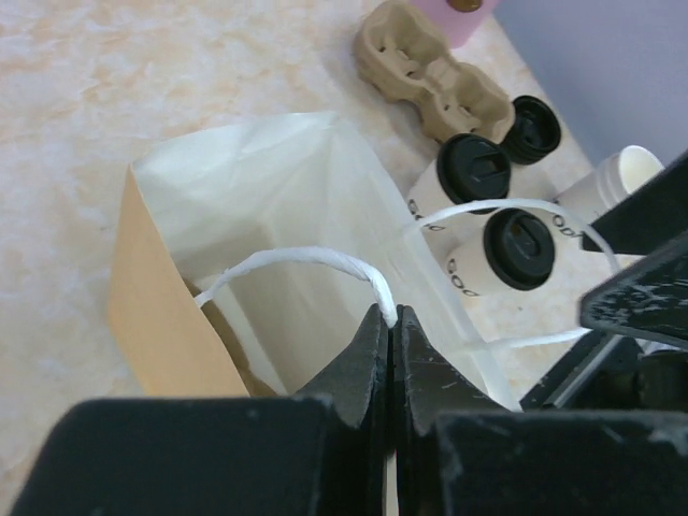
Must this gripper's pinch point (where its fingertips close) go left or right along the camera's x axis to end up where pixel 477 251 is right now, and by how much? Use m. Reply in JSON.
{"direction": "right", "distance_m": 0.126}

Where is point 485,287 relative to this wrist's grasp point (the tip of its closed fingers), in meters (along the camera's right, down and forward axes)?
(0.140, 0.013, 0.351)

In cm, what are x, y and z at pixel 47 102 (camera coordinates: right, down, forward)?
(-28.0, -14.8, 47.0)

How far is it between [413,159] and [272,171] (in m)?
0.356

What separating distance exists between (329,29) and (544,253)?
39.6cm

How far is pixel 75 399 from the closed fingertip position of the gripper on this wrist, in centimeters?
36.7

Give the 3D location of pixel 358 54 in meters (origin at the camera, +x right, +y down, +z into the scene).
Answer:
(0.018, -0.239, 0.545)

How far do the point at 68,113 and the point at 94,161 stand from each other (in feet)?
0.178

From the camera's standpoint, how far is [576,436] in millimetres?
30

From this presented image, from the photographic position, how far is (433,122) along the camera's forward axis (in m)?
0.558

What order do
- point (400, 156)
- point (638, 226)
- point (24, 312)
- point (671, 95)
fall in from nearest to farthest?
point (638, 226), point (24, 312), point (400, 156), point (671, 95)

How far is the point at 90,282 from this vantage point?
438mm

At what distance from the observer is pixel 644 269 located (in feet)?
0.492

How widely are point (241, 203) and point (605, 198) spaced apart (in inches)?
17.86

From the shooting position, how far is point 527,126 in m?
0.624

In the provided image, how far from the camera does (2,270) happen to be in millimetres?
419

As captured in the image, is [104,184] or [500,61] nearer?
[104,184]

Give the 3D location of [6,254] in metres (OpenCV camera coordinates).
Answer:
(-0.285, -0.003, 0.424)

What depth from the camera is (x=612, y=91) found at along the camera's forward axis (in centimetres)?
70.1

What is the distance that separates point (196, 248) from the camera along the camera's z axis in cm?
31.2

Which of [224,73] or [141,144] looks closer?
[141,144]

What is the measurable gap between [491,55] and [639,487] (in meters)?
0.777

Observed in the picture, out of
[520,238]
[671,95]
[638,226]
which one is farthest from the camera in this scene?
[671,95]

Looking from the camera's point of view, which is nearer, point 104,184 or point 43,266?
point 43,266

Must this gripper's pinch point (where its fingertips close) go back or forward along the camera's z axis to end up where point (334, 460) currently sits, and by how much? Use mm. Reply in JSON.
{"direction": "back", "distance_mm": 109}

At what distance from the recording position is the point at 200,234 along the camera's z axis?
0.988 ft

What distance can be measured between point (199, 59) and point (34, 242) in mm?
255
